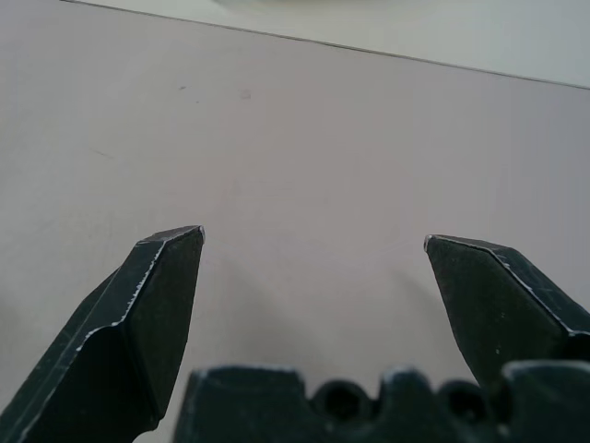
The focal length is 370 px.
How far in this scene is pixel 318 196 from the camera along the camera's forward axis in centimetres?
16.4

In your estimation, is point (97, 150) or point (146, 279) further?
point (97, 150)

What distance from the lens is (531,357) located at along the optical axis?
2.48 inches

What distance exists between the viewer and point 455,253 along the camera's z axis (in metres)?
0.087

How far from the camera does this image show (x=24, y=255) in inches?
5.57

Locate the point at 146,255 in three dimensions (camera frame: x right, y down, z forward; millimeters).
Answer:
(-28, 7, 71)

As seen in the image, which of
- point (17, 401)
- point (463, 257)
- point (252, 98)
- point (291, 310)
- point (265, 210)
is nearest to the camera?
point (17, 401)

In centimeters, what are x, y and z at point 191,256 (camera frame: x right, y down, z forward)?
(-2.4, 0.9, 9.0)

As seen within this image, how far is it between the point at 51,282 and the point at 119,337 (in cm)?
10.0

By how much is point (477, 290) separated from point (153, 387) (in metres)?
0.068

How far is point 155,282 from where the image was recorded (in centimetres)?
6.6

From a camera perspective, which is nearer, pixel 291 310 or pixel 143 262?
pixel 143 262

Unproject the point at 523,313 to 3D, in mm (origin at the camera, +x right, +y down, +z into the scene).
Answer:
(42, 17, 65)

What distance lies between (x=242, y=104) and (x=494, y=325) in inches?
6.58

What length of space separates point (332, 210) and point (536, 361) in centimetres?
10.4

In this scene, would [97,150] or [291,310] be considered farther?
[97,150]

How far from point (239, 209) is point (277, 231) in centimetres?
2.0

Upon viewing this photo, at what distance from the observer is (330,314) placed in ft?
0.410

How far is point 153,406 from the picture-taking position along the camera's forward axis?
0.065 meters

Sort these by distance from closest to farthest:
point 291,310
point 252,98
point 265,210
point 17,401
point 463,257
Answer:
point 17,401
point 463,257
point 291,310
point 265,210
point 252,98

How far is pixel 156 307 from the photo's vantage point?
0.066m

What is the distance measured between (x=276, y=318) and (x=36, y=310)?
86mm

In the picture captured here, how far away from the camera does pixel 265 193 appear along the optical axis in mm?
164
